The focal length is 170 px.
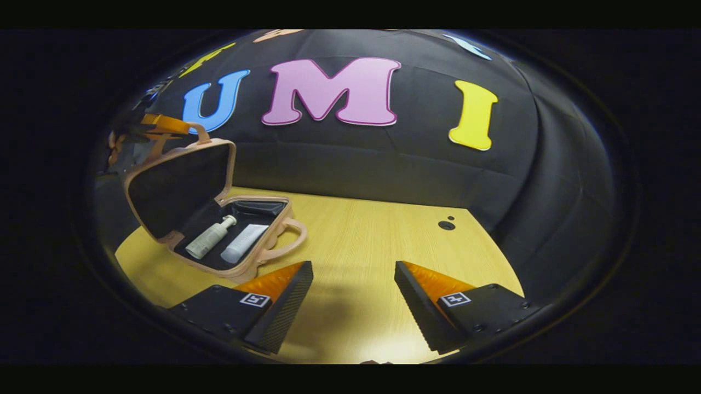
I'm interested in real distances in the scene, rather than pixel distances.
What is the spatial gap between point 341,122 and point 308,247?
1.219ft

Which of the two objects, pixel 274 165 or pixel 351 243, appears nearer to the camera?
pixel 351 243

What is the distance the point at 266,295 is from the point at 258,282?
0.021m

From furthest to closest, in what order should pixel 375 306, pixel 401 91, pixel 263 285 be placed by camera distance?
pixel 401 91
pixel 375 306
pixel 263 285

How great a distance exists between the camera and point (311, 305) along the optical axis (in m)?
0.213

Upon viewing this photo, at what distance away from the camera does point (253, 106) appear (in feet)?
1.111

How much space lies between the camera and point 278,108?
13.81 inches

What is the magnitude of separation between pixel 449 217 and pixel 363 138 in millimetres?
403

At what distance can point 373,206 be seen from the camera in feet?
1.721

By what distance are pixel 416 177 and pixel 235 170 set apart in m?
0.677

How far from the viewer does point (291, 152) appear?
463 mm

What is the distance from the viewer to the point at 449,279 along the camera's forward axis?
0.094 metres

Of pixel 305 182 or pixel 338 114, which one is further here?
pixel 305 182

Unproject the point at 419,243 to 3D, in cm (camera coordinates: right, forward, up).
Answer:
(16.6, 37.2, -9.3)

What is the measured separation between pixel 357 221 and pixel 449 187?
0.359 m

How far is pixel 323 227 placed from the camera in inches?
16.36

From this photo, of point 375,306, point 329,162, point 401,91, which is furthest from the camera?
point 329,162

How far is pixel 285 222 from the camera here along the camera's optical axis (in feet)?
1.218

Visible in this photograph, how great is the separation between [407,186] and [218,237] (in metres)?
0.565

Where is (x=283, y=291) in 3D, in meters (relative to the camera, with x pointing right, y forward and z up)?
(-0.044, 0.088, -0.060)

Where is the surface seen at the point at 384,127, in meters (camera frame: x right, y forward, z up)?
(0.092, 0.391, 0.255)

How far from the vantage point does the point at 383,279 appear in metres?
0.278

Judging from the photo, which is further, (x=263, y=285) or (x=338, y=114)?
(x=338, y=114)
